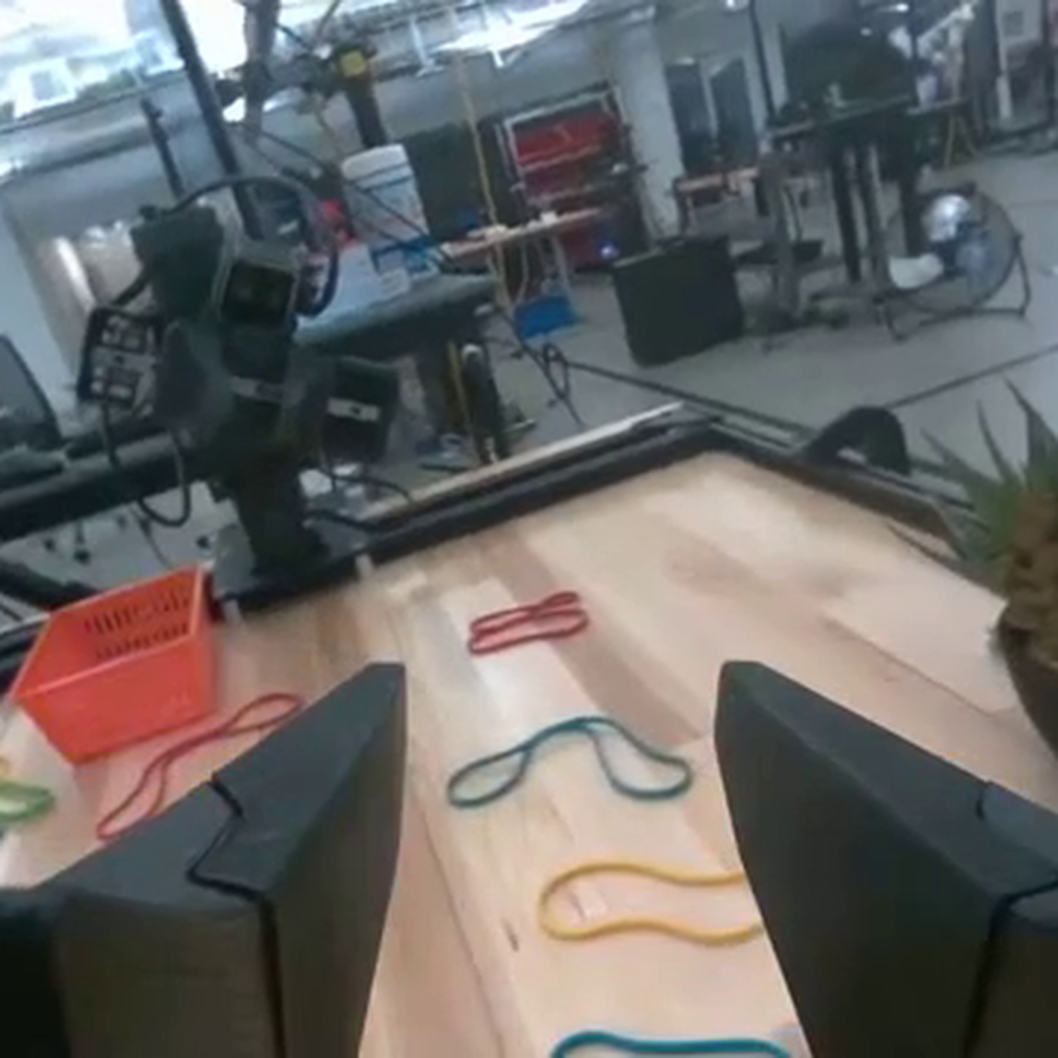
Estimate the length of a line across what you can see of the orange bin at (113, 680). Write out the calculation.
Actual size ≈ 11.2 cm
Edge pixels: (18, 702), (211, 638)
Size in the image = sqrt((211 - 18)^2 + (702 - 638)^2) = 203 px
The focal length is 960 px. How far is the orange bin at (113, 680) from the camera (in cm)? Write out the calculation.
Depth = focal length * actual size / size in the image = 960 * 11.2 / 203 = 53.0 cm
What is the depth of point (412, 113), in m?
4.07
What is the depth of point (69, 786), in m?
0.55
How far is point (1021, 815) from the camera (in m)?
0.07
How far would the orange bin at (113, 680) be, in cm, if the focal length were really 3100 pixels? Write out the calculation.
Depth = focal length * actual size / size in the image = 3100 * 11.2 / 203 = 171.0 cm
